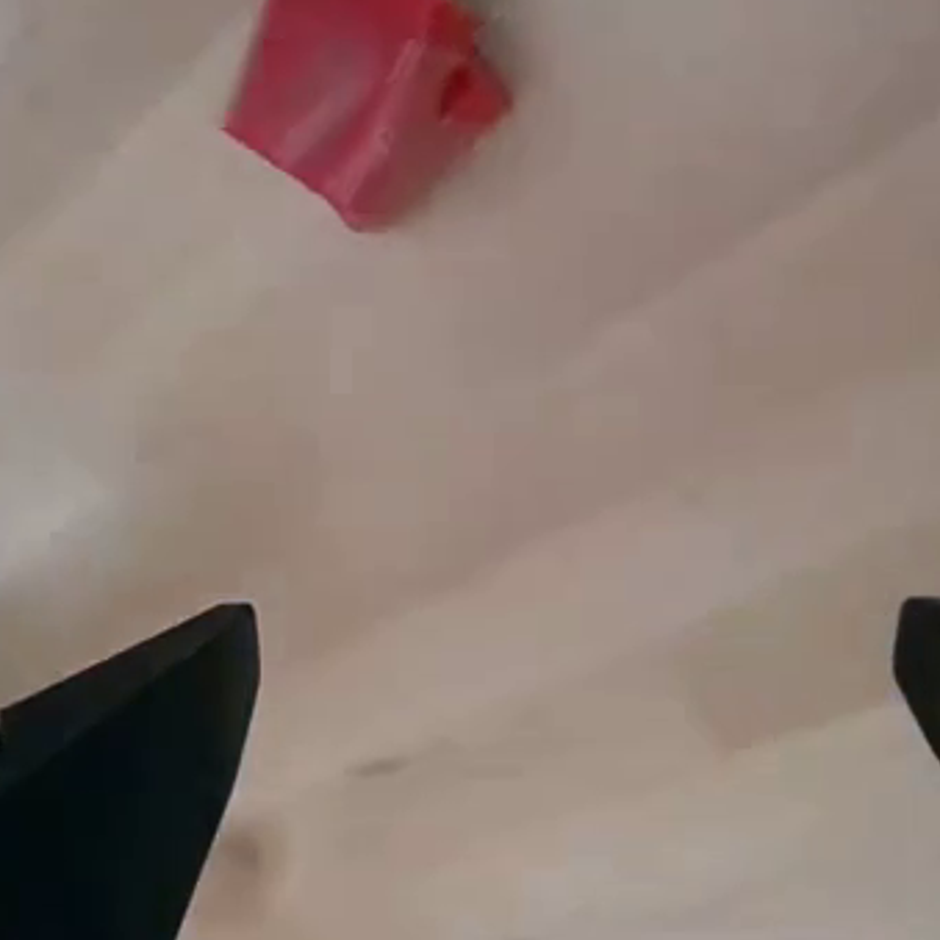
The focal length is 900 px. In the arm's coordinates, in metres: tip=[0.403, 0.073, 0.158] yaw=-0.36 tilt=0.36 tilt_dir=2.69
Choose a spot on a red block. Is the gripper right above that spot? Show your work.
Red block: pixel (359, 106)
Where the gripper would land: (745, 379)
Error right in the image ≈ -0.093 m
Error up in the image ≈ 0.072 m
Image right, in the arm's axes = (cos(yaw), sin(yaw)) = (cos(-0.36), sin(-0.36)) = (0.936, -0.352)
Image up, in the arm's axes = (-sin(yaw), cos(yaw)) = (0.352, 0.936)
Move = error right · image right + error up · image up = -0.093 · (0.936, -0.352) + 0.072 · (0.352, 0.936) = (-0.062, 0.100) m
New position = tip + move = (0.403, 0.073) + (-0.062, 0.100) = (0.341, 0.173) m
Distance to move = √((-0.062)² + 0.100²) = 0.118 m
Lined up (within 0.02 m)? 0.118 ≥ 0.02, so no
